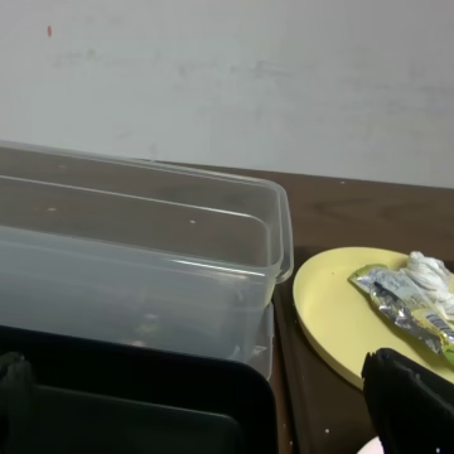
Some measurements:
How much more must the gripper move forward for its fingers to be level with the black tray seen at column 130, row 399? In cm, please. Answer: 12.0 cm.
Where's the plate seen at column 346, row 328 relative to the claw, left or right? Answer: Right.
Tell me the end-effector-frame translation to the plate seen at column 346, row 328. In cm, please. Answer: Right by 12.4 cm; down by 15.1 cm; forward by 19.7 cm.
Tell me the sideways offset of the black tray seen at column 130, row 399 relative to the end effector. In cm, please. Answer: Left by 4.2 cm.
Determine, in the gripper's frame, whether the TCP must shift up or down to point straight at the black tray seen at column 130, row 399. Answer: Down.
